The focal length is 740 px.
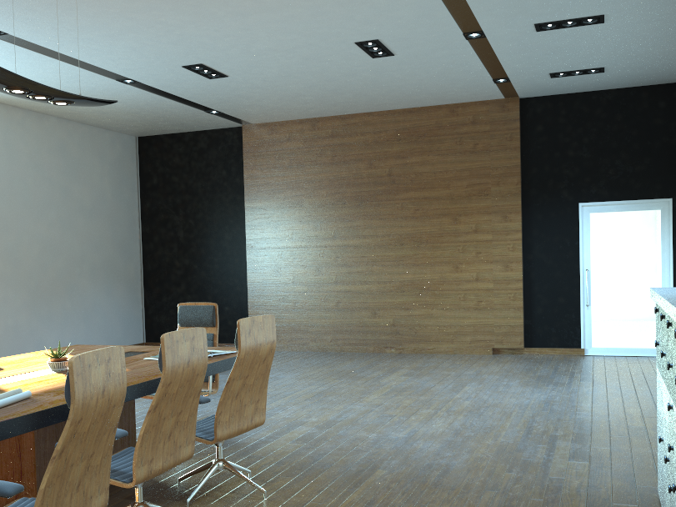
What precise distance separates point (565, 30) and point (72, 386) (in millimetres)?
6541

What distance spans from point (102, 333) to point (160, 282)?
145 centimetres

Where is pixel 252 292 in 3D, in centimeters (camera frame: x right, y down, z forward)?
(-142, 64, 1216)

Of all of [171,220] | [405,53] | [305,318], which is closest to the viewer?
[405,53]

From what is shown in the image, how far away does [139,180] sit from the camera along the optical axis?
42.7 ft

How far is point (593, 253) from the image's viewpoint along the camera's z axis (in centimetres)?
1048

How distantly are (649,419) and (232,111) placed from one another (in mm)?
7306

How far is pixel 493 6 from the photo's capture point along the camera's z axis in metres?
6.84

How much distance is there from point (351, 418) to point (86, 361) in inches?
166

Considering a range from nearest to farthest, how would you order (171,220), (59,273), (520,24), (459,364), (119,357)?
(119,357) < (520,24) < (459,364) < (59,273) < (171,220)

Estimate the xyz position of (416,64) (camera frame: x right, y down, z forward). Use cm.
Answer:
(92, -221, 877)

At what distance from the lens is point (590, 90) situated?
34.3ft

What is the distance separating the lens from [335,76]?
362 inches

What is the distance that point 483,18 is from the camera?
7184 mm

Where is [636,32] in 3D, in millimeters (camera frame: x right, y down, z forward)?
(3089, -2278, 7802)

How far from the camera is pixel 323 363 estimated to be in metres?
10.3

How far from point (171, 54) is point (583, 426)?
220 inches

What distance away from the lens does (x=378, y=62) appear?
865 cm

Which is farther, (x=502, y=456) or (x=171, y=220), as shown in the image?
(x=171, y=220)

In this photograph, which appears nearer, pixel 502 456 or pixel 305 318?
pixel 502 456

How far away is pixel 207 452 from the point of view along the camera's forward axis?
5.61 metres

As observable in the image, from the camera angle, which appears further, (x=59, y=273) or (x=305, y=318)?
(x=305, y=318)

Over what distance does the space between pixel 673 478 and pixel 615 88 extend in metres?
8.13
